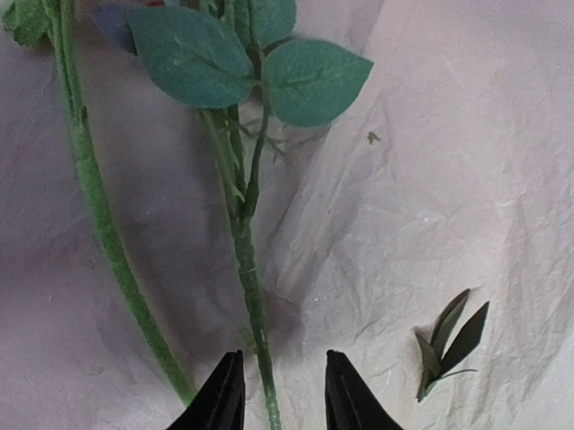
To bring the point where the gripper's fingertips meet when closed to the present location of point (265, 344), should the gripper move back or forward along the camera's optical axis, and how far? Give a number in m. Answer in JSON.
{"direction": "forward", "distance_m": 0.019}

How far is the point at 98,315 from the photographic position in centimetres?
10.3

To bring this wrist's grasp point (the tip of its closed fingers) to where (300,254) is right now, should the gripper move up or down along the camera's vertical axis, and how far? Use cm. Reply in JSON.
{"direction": "up", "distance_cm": 3.5}

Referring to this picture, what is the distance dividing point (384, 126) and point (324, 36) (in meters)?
0.05

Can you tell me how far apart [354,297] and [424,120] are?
8.0 cm

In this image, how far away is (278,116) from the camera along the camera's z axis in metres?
0.10

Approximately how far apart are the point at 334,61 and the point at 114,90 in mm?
86

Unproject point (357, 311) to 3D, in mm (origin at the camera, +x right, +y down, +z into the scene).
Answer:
(29, 41, 117)

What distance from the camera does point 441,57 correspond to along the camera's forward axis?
119mm

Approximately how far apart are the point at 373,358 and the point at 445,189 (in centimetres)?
8.0

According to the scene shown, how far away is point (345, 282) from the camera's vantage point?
0.12m

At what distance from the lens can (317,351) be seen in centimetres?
11.6

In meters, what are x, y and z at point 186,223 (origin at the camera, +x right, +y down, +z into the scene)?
(-0.036, 0.005, 0.109)

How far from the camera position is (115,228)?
0.325 feet

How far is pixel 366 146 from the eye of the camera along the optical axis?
0.380 ft

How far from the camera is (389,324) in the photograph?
11.8 centimetres

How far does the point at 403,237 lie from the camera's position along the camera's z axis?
0.387 feet

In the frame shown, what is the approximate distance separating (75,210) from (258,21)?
99mm

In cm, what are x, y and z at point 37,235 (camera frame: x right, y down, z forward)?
(-10.3, 1.0, 9.9)

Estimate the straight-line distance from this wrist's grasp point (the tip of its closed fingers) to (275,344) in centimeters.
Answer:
2.0

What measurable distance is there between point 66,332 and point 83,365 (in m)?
0.02

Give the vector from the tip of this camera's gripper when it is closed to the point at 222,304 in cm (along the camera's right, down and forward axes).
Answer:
(-2.4, -1.6, 1.7)
